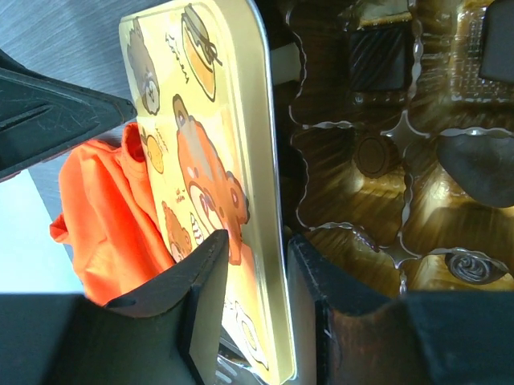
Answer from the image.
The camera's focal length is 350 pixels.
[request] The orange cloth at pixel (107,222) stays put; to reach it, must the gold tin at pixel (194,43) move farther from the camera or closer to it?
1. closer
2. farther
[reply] 2
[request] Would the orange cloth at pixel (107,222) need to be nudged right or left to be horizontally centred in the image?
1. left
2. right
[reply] 2
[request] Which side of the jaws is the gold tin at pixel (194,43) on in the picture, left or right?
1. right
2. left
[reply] 2
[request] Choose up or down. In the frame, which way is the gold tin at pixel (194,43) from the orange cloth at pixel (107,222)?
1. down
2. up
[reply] 2
